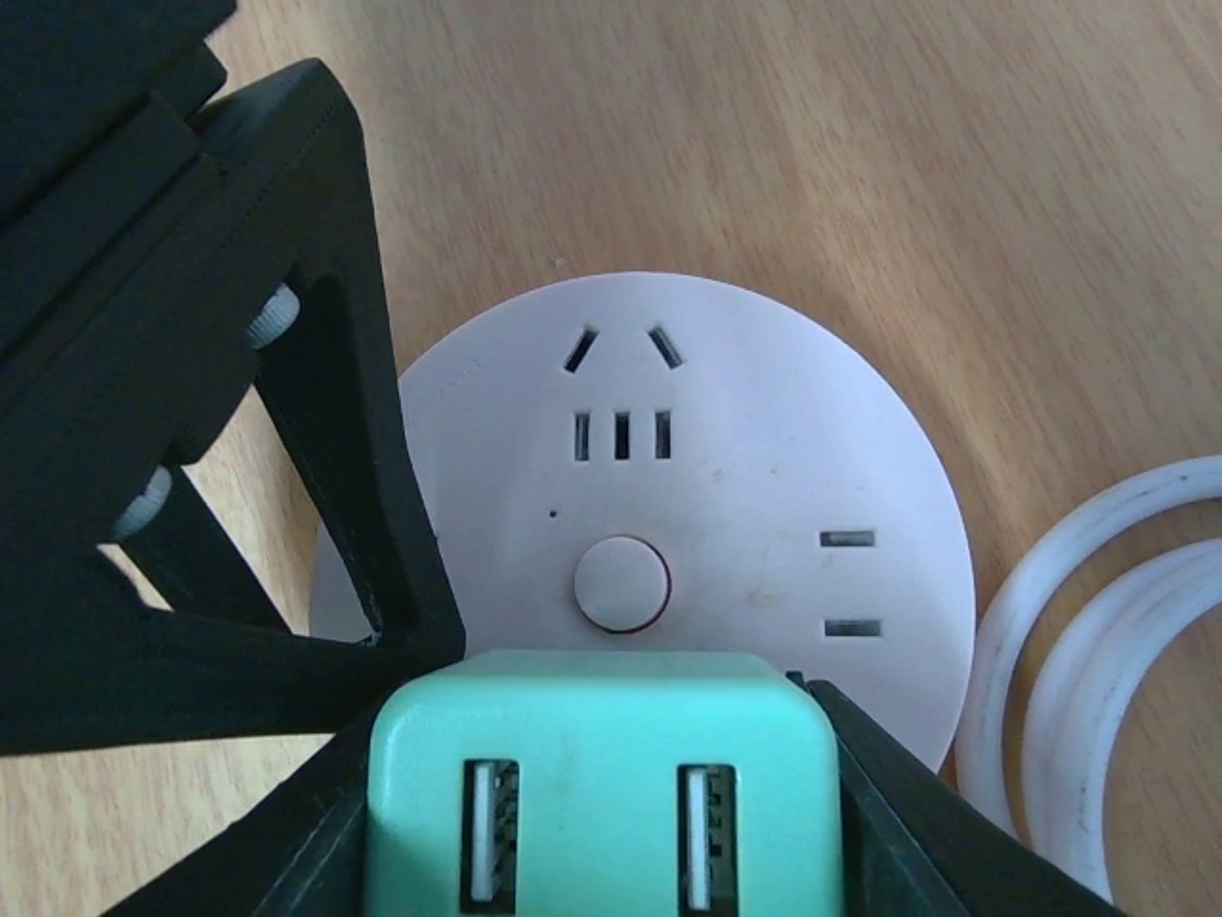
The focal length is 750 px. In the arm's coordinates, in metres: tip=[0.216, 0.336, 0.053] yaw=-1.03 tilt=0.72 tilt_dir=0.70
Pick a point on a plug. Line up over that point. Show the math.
Plug: pixel (592, 784)
Going straight down, the gripper lands at: (610, 719)
Error right in the picture ~ 0.003 m
Error up in the picture ~ -0.003 m
Picture right, in the arm's axes = (cos(yaw), sin(yaw)) = (cos(-1.03), sin(-1.03)) = (0.515, -0.857)
Picture up, in the arm's axes = (-sin(yaw), cos(yaw)) = (0.857, 0.515)
Move = error right * picture right + error up * picture up = 0.003 * (0.515, -0.857) + (-0.003) * (0.857, 0.515) = (-0.001, -0.004) m
Goal = tip + move = (0.216, 0.336) + (-0.001, -0.004) = (0.215, 0.332) m
Distance to move = sqrt((-0.001)**2 + (-0.004)**2) = 0.004 m
Lined up before moving (within 0.02 m)? 0.004 < 0.02, so yes
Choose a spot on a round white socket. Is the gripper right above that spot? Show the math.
Round white socket: pixel (659, 463)
Going straight down, the gripper lands at: (610, 719)
Error right in the picture ~ 0.006 m
Error up in the picture ~ 0.036 m
Picture right, in the arm's axes = (cos(yaw), sin(yaw)) = (cos(-1.03), sin(-1.03)) = (0.515, -0.857)
Picture up, in the arm's axes = (-sin(yaw), cos(yaw)) = (0.857, 0.515)
Move = error right * picture right + error up * picture up = 0.006 * (0.515, -0.857) + 0.036 * (0.857, 0.515) = (0.034, 0.013) m
Goal = tip + move = (0.216, 0.336) + (0.034, 0.013) = (0.250, 0.349) m
Distance to move = sqrt(0.034**2 + 0.013**2) = 0.036 m
Lined up (within 0.02 m)? 0.036 >= 0.02, so no
